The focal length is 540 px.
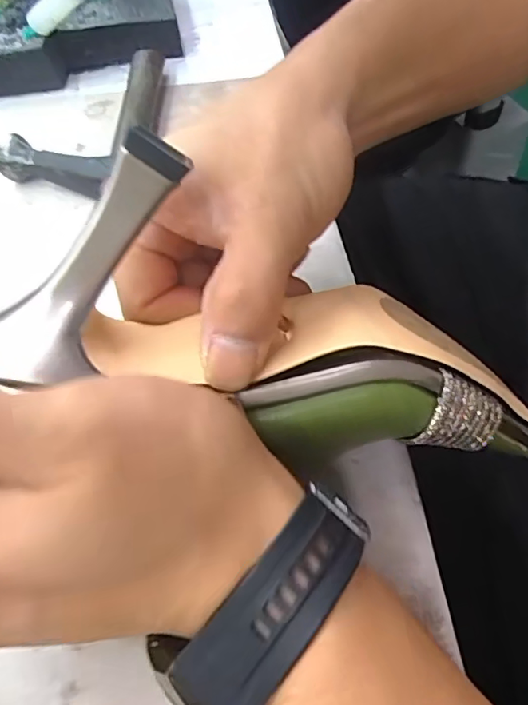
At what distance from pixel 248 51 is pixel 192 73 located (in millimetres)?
215

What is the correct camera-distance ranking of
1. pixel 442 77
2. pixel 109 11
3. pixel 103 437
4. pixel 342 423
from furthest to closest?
pixel 109 11, pixel 442 77, pixel 342 423, pixel 103 437

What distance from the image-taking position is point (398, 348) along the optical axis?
0.577 ft

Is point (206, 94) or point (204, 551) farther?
point (206, 94)

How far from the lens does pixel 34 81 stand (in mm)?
390

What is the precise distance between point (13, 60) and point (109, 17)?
0.074 metres

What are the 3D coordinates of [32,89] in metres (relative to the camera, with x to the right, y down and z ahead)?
(-0.172, -0.197, 0.396)

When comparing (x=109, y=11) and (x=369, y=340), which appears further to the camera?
(x=109, y=11)

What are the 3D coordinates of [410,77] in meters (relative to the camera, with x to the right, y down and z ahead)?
(0.063, -0.118, 0.217)

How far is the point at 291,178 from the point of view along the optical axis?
6.85 inches

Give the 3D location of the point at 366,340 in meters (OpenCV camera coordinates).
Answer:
(0.034, -0.005, 0.176)

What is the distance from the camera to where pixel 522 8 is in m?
0.238

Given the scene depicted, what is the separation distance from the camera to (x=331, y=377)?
0.180 meters

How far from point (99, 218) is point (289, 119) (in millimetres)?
73

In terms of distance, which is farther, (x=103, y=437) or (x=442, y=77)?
(x=442, y=77)

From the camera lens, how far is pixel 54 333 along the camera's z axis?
0.167 metres

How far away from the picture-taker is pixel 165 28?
382mm

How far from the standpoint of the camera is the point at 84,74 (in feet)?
1.303

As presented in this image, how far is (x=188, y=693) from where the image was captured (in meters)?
0.151

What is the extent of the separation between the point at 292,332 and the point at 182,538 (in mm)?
79

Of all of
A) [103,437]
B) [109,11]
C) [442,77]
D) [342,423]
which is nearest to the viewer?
[103,437]

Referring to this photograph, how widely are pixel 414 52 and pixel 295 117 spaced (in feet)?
0.252
